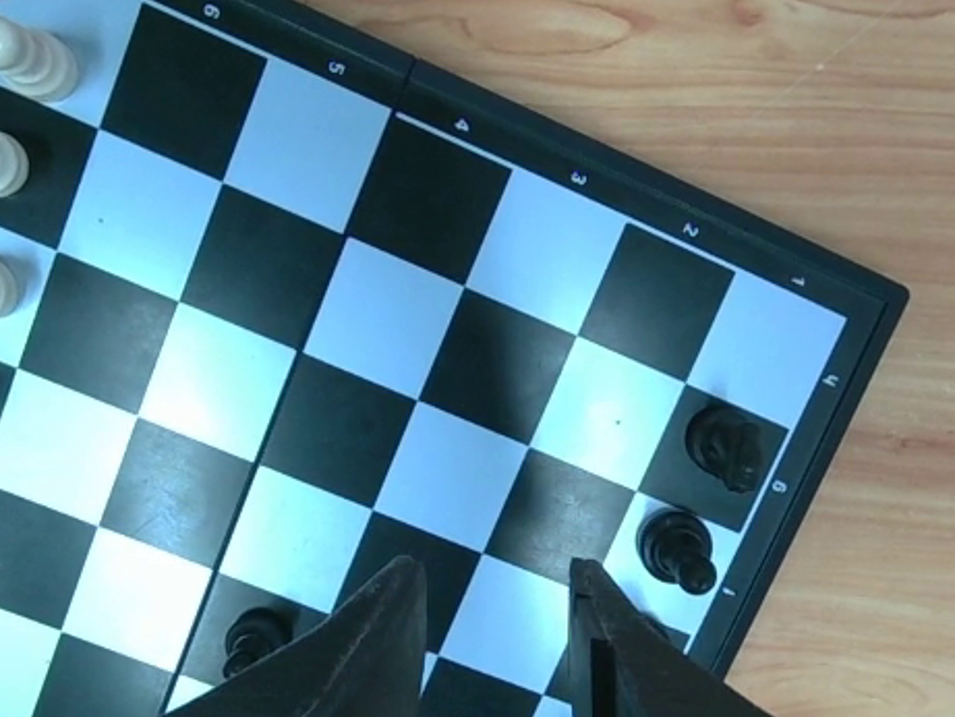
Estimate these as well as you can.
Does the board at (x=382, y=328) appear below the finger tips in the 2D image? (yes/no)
no
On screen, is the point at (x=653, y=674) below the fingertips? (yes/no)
yes
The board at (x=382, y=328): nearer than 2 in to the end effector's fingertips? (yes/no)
no
